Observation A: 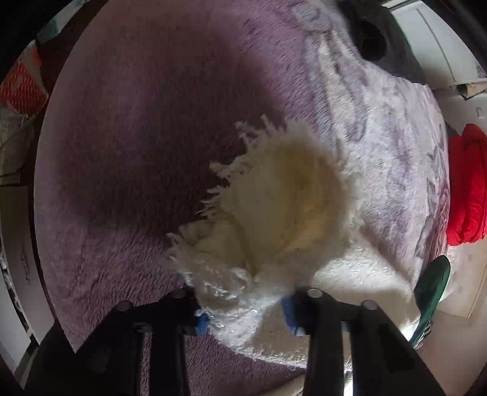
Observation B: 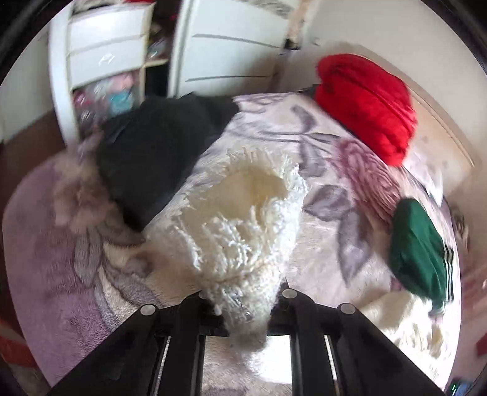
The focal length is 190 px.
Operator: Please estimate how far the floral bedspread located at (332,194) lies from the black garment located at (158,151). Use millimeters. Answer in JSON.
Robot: {"result_mm": 397}
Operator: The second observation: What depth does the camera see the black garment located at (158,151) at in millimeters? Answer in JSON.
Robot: {"result_mm": 326}
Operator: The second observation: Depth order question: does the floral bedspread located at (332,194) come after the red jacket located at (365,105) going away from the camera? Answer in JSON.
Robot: {"result": false}
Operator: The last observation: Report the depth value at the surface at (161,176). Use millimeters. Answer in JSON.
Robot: {"result_mm": 303}
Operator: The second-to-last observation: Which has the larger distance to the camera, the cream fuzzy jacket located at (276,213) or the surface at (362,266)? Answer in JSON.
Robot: {"result": "surface at (362,266)"}
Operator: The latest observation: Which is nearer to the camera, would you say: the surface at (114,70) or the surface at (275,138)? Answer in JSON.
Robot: {"result": "surface at (275,138)"}
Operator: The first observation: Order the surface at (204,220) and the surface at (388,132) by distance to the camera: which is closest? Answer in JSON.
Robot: {"result": "surface at (204,220)"}
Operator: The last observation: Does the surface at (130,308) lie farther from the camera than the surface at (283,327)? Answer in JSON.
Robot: {"result": true}
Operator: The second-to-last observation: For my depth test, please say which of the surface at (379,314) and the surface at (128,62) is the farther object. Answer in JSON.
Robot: {"result": "surface at (128,62)"}
